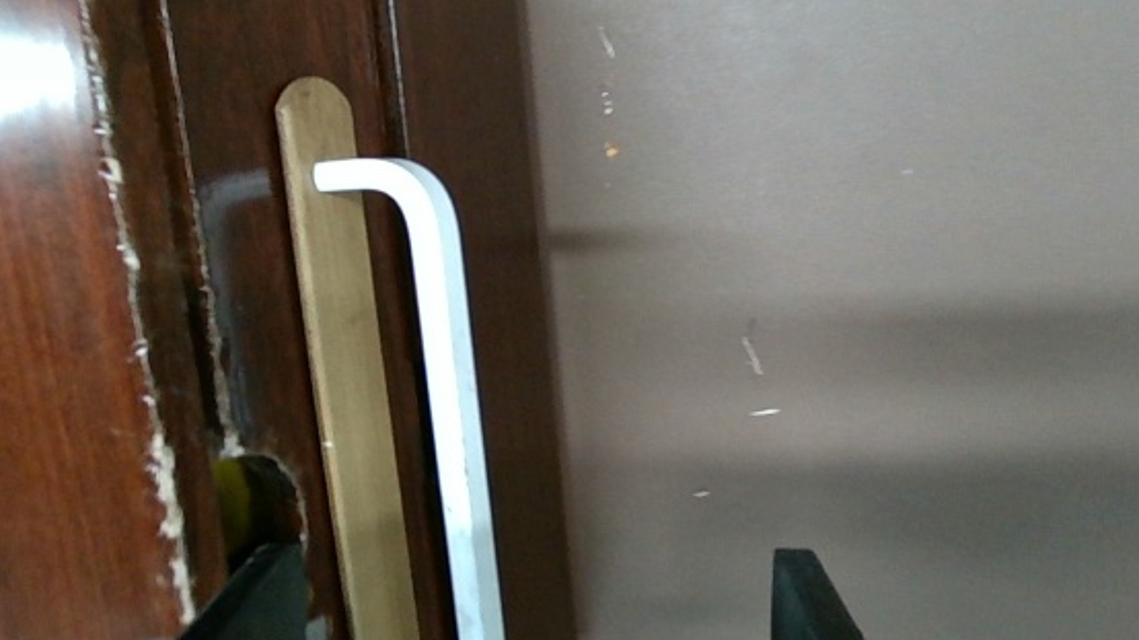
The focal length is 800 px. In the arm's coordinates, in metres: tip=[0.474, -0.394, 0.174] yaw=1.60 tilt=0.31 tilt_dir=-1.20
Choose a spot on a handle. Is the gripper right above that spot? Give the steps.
Handle: pixel (451, 445)
Going straight down, the gripper lands at: (690, 333)
Error right in the picture: about -0.031 m
Error up in the picture: about 0.014 m (measured parallel to the ground, though from here the point appears below the landing spot)
Picture right, in the arm's axes = (cos(yaw), sin(yaw)) = (cos(1.60), sin(1.60)) = (-0.029, 1.000)
Picture up, in the arm's axes = (-sin(yaw), cos(yaw)) = (-1.000, -0.029)
Move = error right * picture right + error up * picture up = -0.031 * (-0.029, 1.000) + 0.014 * (-1.000, -0.029) = (-0.013, -0.031) m
New position = tip + move = (0.474, -0.394) + (-0.013, -0.031) = (0.461, -0.425) m
Distance to move = sqrt((-0.013)^2 + (-0.031)^2) = 0.034 m
Lined up (within 0.02 m)? 0.034 >= 0.02, so no
